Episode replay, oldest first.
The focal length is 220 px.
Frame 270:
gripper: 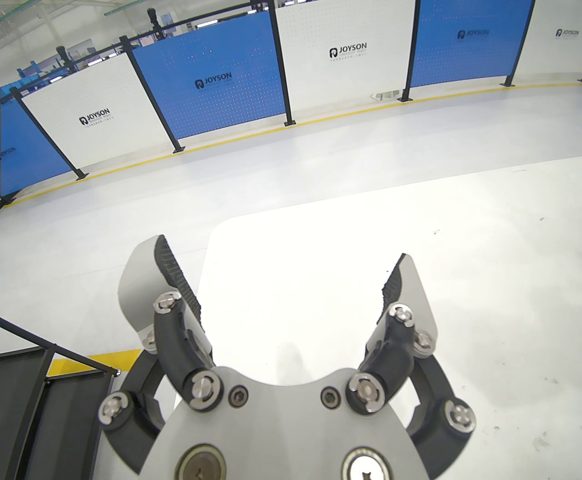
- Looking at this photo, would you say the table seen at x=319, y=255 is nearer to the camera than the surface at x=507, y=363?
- no
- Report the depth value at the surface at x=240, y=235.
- 414 millimeters
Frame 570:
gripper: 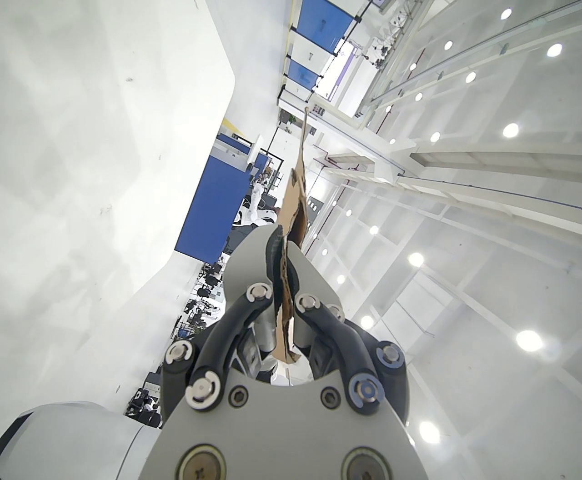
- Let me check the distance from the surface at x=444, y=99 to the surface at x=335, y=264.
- 5373 millimeters
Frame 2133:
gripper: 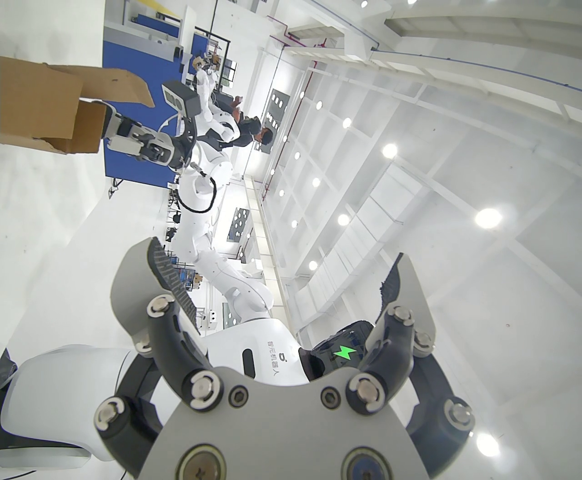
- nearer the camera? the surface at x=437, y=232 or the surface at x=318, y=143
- the surface at x=437, y=232
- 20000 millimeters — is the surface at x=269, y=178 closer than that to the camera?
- yes
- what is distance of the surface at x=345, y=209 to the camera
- 6257 millimeters
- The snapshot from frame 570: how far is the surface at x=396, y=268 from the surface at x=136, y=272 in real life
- 6010 millimeters
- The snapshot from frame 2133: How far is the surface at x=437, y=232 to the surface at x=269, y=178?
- 6589 millimeters
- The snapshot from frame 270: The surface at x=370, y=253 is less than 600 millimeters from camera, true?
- yes
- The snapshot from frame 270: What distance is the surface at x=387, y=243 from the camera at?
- 341 millimeters
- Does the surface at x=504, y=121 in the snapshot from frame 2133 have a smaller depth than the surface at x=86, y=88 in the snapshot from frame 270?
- no
